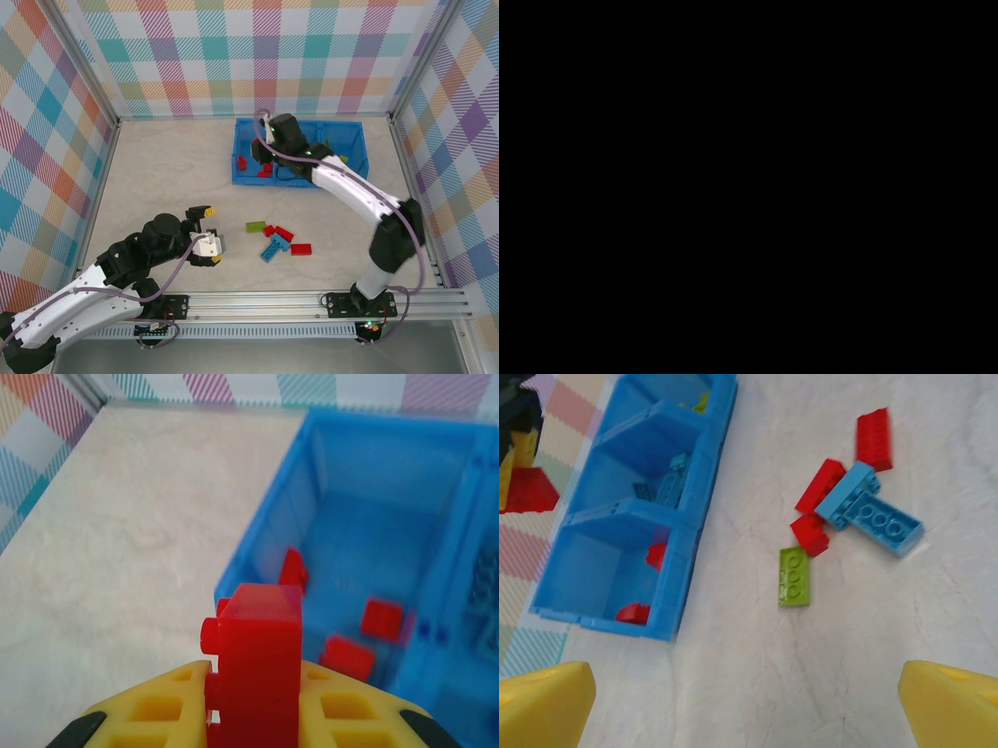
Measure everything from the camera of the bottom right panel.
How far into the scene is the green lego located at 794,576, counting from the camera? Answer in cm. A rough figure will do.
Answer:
32 cm
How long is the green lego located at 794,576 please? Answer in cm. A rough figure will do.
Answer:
7 cm
